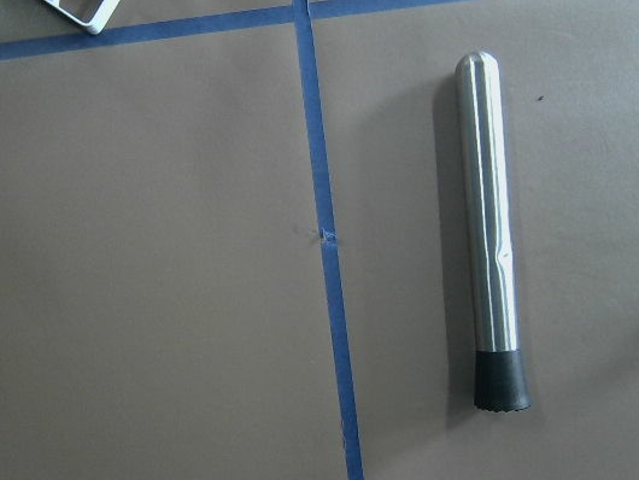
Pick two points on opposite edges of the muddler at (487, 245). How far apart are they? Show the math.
Physical span: about 20.8 cm
Edge pixels: (470, 53), (503, 411)
Span in pixels = sqrt((503 - 470)^2 + (411 - 53)^2) = 360 px
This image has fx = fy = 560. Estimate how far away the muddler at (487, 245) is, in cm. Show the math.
Depth = focal length * physical span / span in pixels = 560 * 20.8 / 360 = 32.4 cm
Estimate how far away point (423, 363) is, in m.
0.35
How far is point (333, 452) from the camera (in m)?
0.35
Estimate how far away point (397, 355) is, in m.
0.35
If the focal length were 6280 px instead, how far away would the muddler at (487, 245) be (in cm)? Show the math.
Depth = focal length * physical span / span in pixels = 6280 * 20.8 / 360 = 362.8 cm
